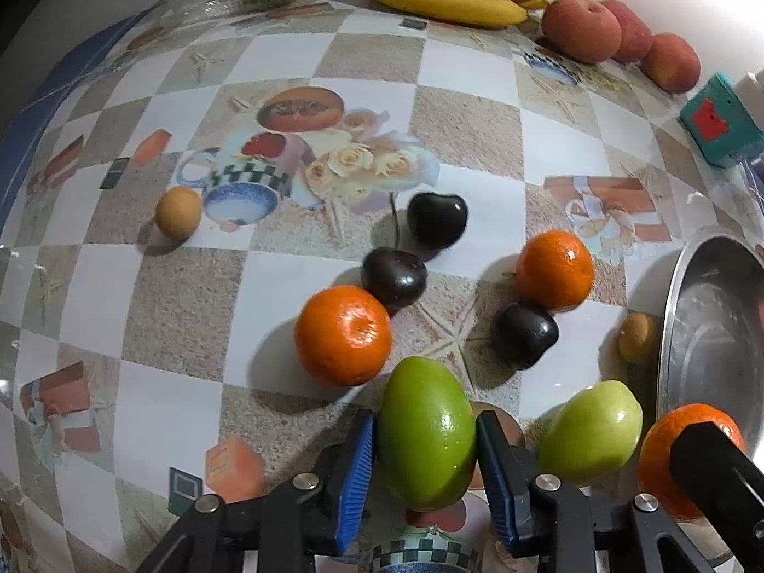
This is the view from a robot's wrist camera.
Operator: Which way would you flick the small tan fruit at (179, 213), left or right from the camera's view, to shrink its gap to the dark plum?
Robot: right
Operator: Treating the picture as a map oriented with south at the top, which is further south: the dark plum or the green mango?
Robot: the dark plum
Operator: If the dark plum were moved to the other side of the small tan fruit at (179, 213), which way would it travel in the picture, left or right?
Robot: left
